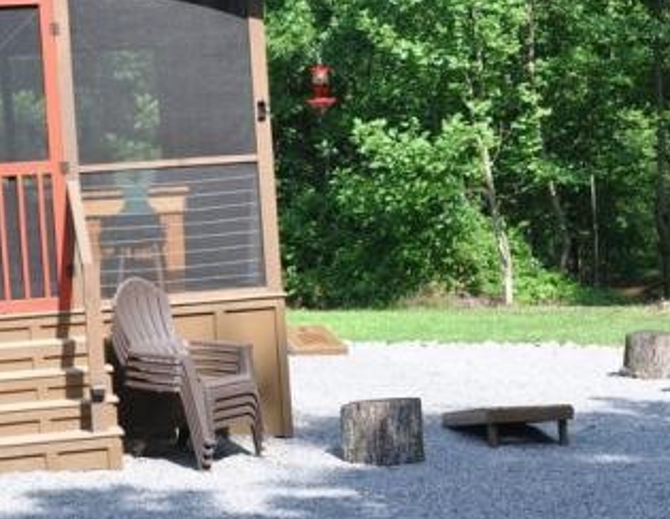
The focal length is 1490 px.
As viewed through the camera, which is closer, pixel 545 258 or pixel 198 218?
pixel 198 218

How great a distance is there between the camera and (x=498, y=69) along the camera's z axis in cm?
2050

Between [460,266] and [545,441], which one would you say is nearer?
[545,441]

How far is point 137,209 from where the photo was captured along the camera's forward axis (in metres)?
9.01

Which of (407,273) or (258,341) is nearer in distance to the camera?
(258,341)

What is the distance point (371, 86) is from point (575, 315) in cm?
507

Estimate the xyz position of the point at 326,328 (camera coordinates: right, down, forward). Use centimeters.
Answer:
(-9, 76, 1645)

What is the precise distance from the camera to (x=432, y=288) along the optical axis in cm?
2115

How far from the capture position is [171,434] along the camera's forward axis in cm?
908

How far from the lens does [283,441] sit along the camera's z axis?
29.7 ft

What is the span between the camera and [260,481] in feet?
25.7

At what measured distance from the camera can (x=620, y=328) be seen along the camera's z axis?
15.5 metres

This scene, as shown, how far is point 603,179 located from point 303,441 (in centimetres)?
1510

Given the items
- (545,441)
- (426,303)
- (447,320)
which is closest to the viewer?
(545,441)

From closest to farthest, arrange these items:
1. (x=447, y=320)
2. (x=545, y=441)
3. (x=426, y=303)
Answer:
(x=545, y=441) → (x=447, y=320) → (x=426, y=303)

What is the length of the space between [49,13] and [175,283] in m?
1.77

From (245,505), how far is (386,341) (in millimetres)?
8209

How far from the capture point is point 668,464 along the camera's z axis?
785cm

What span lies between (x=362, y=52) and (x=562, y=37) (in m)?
3.04

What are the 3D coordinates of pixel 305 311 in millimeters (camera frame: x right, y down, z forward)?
(-413, 733, 21011)

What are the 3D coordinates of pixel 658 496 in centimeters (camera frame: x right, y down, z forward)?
(152, 112, 695)

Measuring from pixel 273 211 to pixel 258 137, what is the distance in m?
0.47

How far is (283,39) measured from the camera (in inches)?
813
